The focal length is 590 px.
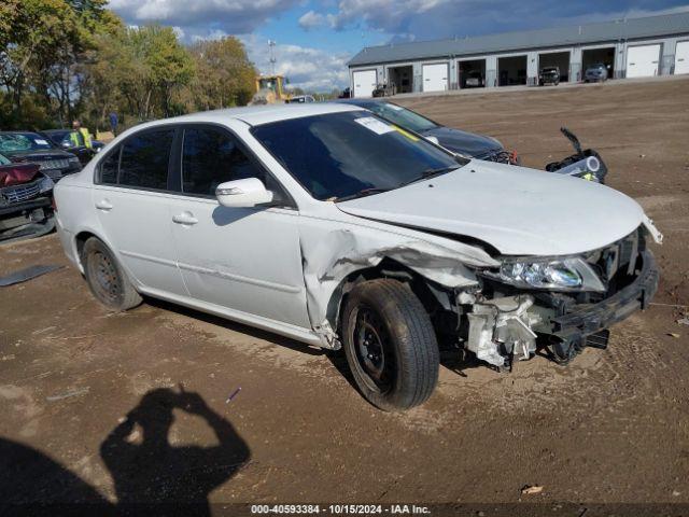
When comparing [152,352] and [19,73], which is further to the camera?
[19,73]

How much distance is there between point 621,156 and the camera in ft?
37.3

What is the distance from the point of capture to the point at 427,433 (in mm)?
3219

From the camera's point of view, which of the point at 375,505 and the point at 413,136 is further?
the point at 413,136

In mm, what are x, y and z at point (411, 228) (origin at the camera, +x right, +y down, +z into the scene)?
(361, -159, 3150)

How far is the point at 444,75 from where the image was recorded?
6119 centimetres

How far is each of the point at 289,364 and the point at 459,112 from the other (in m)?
28.6

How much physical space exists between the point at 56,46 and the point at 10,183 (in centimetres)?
2549

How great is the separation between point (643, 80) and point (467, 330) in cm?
4767

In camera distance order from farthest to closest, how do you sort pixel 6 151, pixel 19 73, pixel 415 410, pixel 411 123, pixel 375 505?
pixel 19 73 → pixel 6 151 → pixel 411 123 → pixel 415 410 → pixel 375 505

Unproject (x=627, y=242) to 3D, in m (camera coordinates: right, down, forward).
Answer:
(1.59, -0.09, 3.30)

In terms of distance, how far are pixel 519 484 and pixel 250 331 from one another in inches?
102

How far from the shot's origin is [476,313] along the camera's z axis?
9.88 ft

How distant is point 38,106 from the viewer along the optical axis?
38.2m

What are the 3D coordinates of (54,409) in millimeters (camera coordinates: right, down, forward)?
(-1916, 999, 3875)

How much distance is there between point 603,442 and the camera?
3.01 m

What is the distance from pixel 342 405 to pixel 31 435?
1.92 m

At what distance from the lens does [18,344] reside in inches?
197

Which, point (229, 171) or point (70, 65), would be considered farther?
point (70, 65)

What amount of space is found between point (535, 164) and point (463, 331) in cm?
876

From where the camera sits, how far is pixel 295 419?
348cm

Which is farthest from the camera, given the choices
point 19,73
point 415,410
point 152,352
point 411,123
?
point 19,73

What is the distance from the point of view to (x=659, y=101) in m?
25.8
